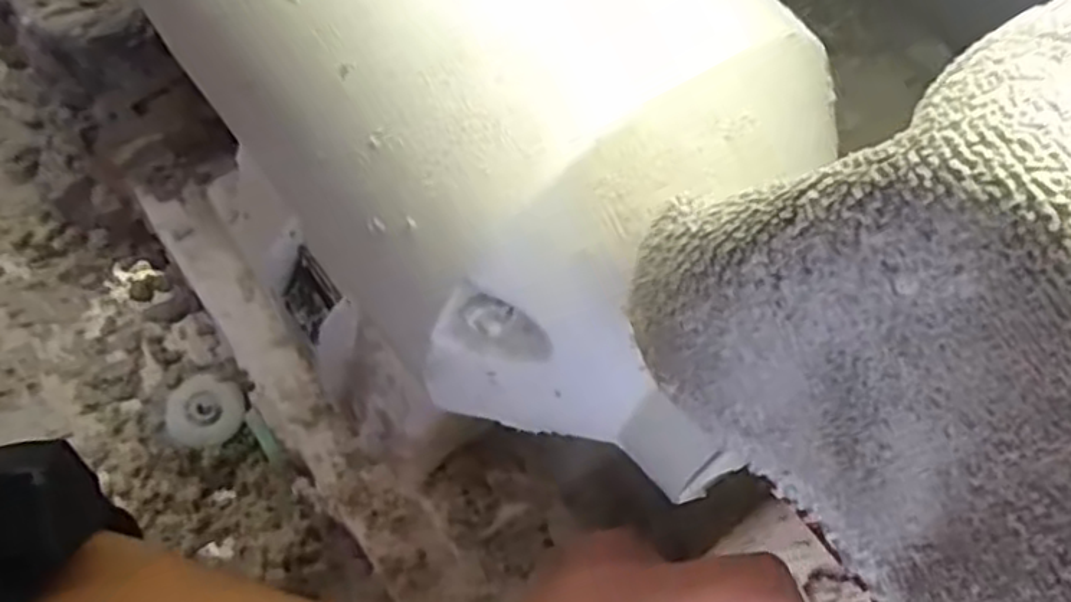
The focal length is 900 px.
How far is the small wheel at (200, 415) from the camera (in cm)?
39.5
